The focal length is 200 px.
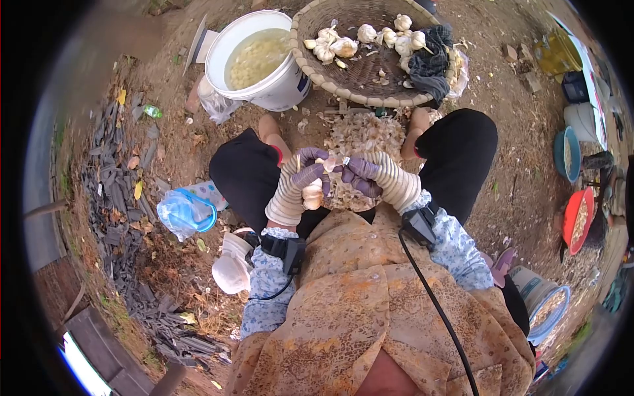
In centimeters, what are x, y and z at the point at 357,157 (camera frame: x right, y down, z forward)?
(4.1, -7.3, 33.4)

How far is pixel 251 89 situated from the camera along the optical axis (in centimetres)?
47.2

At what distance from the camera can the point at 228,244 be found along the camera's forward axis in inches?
33.17

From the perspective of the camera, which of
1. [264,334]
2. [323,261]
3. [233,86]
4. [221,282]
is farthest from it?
[221,282]

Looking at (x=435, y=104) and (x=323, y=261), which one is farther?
(x=435, y=104)

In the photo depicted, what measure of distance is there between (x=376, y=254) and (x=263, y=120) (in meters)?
0.78

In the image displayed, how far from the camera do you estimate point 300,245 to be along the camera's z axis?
344 millimetres

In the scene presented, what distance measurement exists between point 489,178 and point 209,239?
5.348ft

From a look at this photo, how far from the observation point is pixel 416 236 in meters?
0.32

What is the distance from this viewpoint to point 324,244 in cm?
36.7

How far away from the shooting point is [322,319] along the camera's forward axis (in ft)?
0.75

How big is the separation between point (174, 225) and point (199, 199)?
155 millimetres

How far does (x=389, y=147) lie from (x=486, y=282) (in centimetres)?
61.8

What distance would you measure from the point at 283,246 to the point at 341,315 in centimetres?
19.1

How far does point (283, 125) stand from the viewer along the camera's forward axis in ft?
2.78

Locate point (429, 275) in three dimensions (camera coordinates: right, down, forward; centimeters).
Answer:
(13.8, 10.5, 25.3)

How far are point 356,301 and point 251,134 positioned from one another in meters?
0.57

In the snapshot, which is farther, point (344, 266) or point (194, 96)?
point (194, 96)

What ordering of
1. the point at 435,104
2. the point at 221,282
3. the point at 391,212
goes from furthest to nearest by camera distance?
1. the point at 221,282
2. the point at 435,104
3. the point at 391,212

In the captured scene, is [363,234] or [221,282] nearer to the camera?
[363,234]

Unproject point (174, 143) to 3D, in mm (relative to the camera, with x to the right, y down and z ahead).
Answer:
(-954, -349, 913)

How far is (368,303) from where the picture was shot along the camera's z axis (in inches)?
9.09

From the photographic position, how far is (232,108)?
796mm
